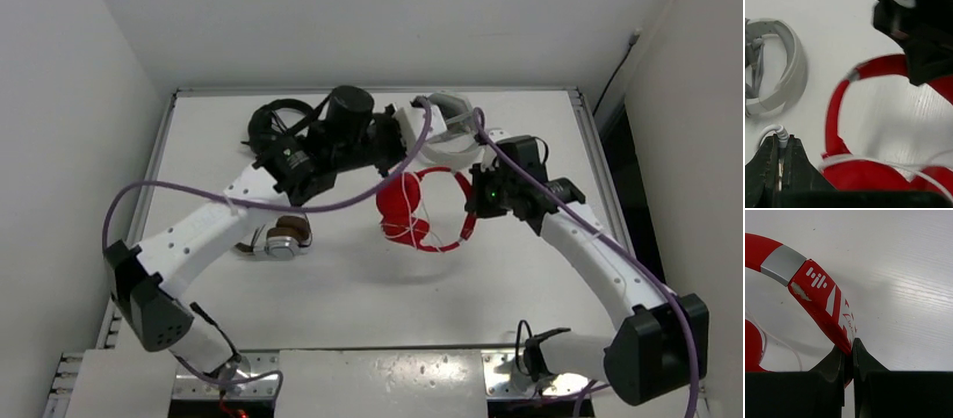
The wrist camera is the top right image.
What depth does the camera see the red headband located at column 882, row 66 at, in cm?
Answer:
Approximately 28.8cm
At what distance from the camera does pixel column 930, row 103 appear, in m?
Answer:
Approximately 0.468m
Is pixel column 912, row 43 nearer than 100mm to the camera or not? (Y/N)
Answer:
N
